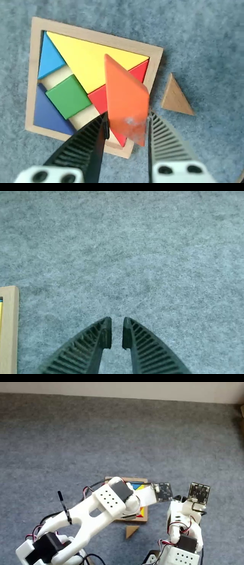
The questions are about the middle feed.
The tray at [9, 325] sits 157 millimeters from the camera.
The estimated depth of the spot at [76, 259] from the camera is 196 millimeters.
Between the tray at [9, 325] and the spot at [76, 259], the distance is 83 millimeters.
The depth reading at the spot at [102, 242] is 207 millimeters.
